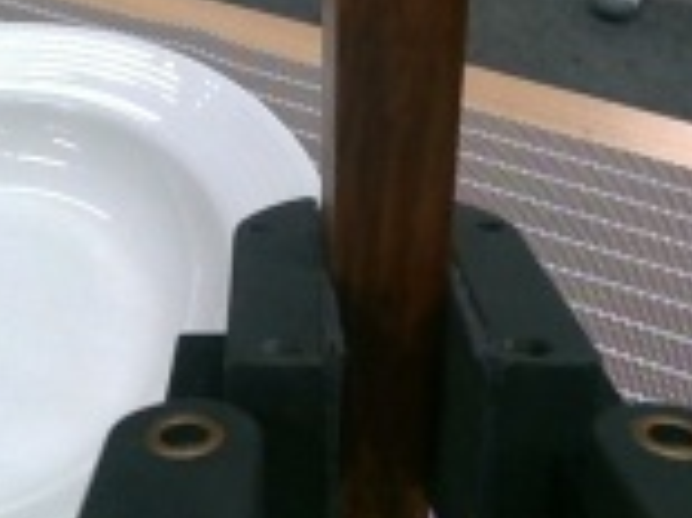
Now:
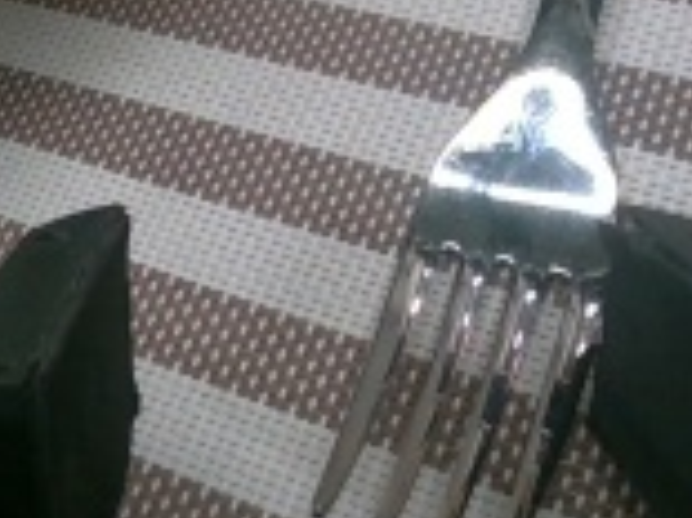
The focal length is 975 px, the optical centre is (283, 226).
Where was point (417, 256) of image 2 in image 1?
out of view
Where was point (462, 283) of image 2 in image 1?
out of view
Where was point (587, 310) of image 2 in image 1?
out of view
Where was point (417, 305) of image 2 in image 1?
out of view
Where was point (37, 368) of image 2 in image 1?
on the gripper
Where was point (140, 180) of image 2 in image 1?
out of view
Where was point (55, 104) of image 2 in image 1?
out of view
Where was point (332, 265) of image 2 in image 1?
out of view
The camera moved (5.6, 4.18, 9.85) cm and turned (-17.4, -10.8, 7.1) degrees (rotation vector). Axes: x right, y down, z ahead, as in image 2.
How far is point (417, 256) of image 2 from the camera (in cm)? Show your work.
In image 1: out of view, so can't triangulate
Depth by eye ≈ 9.9 cm
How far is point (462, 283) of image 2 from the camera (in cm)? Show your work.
In image 1: out of view, so can't triangulate
Depth by eye ≈ 9.7 cm
